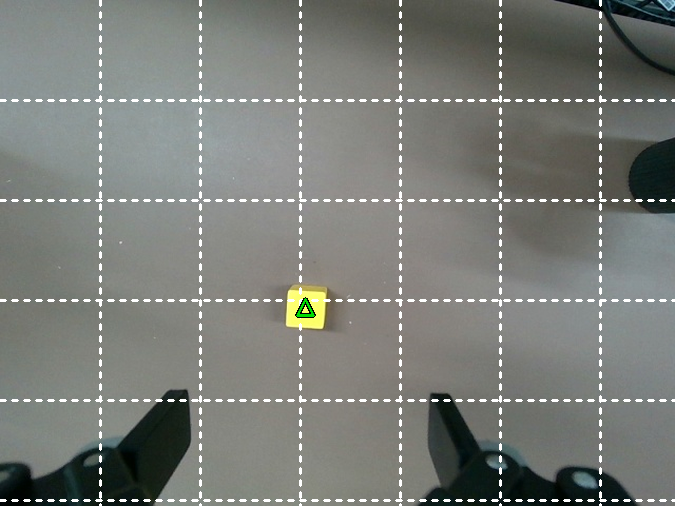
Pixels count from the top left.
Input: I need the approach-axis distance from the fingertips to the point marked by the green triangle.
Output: Estimated 0.364 m.
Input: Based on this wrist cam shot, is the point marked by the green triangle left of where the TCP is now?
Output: Yes.
